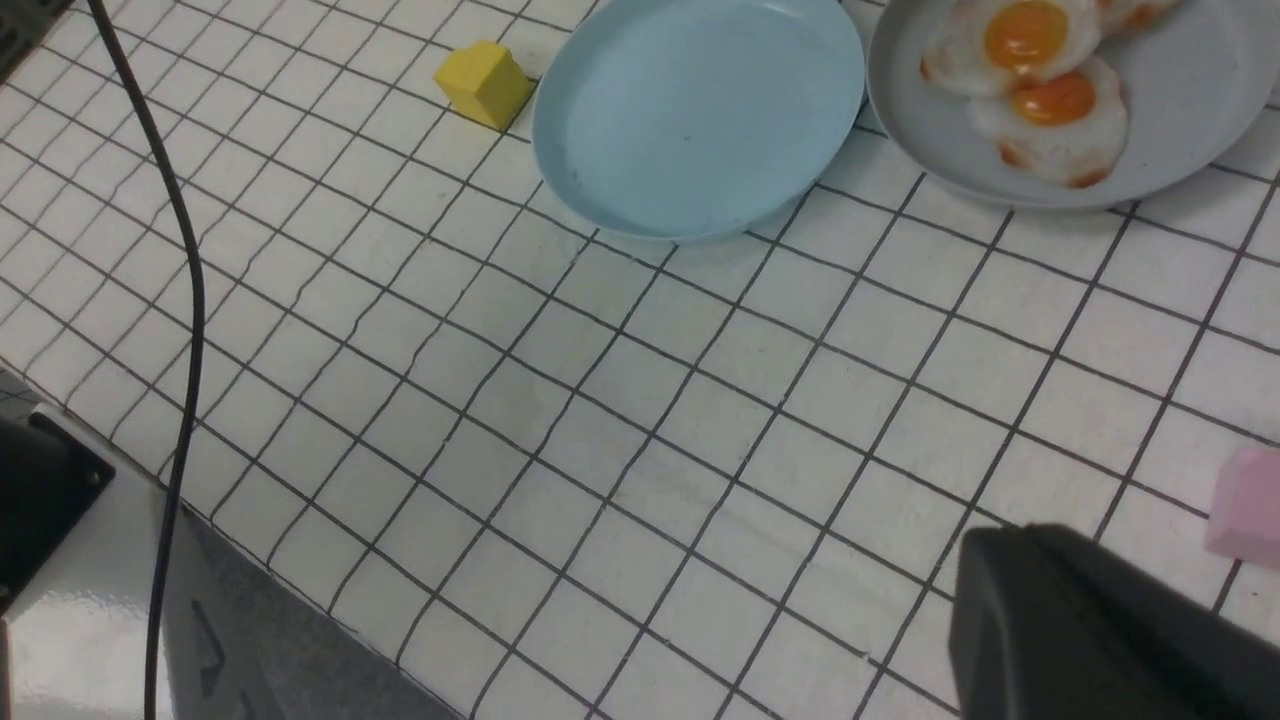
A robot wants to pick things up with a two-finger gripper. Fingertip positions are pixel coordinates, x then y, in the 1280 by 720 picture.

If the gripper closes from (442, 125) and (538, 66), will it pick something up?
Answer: Yes

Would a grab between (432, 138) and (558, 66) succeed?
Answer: Yes

